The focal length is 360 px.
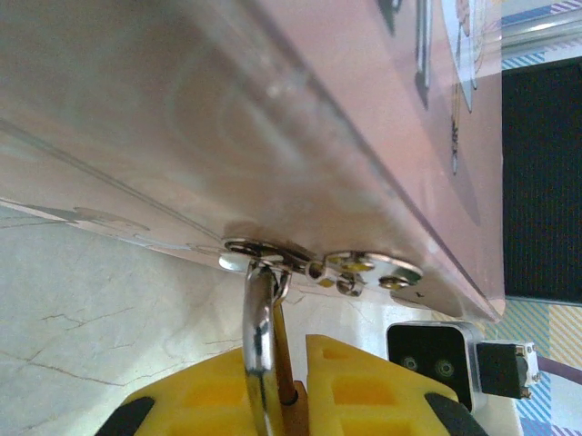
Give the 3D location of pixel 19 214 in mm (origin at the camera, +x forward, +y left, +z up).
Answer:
(86, 65, 1)

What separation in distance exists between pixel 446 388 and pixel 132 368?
0.307 feet

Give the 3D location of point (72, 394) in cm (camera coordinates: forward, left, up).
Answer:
(9.7, 5.8, -4.8)

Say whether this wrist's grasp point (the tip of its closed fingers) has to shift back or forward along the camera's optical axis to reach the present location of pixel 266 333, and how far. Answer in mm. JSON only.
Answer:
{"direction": "back", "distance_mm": 37}

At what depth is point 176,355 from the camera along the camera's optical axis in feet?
0.42

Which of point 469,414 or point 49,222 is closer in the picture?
point 469,414

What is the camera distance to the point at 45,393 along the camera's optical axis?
3.59 inches

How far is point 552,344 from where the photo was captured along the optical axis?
0.54 m

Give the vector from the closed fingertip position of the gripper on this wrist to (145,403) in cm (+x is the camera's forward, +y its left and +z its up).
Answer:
(-3.3, 2.5, 0.4)

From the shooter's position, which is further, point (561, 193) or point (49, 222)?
point (561, 193)

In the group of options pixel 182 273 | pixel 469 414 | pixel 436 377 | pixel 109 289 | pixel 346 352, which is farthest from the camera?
pixel 436 377

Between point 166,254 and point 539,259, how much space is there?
0.46 m

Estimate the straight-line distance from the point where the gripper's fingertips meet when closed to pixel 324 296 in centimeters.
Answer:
14.2

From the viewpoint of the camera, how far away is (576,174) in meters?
0.41

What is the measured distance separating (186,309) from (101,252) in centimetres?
4.1

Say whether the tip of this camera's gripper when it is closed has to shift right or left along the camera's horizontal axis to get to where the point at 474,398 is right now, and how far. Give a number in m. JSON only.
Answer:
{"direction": "right", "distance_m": 0.086}

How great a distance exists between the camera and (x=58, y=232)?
0.306 feet

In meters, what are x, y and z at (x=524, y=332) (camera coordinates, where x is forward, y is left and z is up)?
(0.561, -0.379, -0.181)

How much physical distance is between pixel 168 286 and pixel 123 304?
0.02 m

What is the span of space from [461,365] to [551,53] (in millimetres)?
696

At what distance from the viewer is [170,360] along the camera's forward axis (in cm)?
12.6

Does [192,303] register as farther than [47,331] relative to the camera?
Yes

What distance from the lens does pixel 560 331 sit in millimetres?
539

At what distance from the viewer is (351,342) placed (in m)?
0.27

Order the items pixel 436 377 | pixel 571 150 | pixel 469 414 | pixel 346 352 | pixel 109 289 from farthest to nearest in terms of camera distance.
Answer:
pixel 571 150 → pixel 436 377 → pixel 109 289 → pixel 346 352 → pixel 469 414

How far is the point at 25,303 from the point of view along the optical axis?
0.285 ft

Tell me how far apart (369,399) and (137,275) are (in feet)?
0.26
